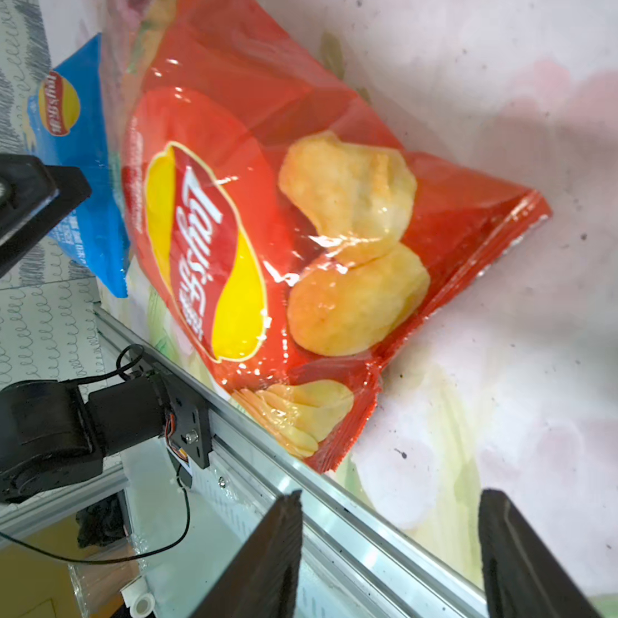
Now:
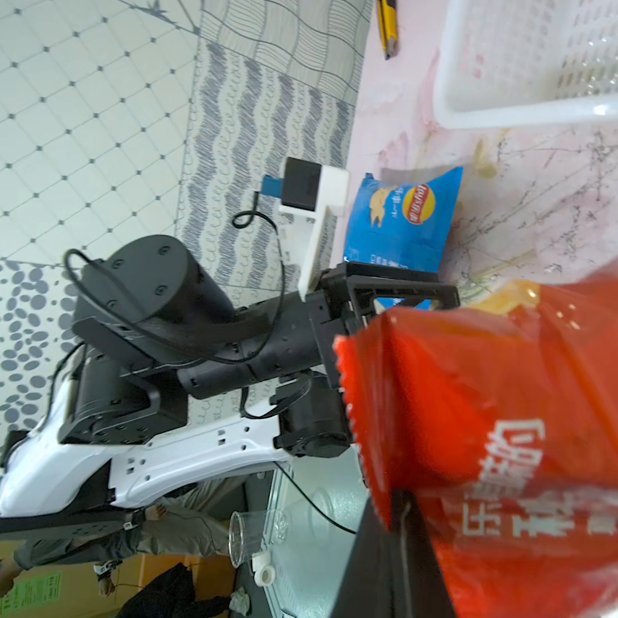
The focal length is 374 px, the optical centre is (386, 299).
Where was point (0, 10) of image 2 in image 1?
out of view
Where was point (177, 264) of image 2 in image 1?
moved
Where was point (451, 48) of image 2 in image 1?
out of view
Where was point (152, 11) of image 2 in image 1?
out of view
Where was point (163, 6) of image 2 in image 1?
out of view
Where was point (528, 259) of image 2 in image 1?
hidden
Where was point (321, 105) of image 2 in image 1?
out of view
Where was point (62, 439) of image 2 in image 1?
out of view
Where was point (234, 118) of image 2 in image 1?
out of view
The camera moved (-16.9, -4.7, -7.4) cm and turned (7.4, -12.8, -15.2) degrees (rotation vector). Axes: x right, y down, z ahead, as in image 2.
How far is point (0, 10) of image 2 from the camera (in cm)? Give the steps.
In image 1: out of view, so can't triangulate
Depth ≈ 45.2 cm
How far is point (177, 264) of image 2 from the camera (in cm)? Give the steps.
In image 1: it moved, so can't triangulate
Depth ≈ 21.5 cm
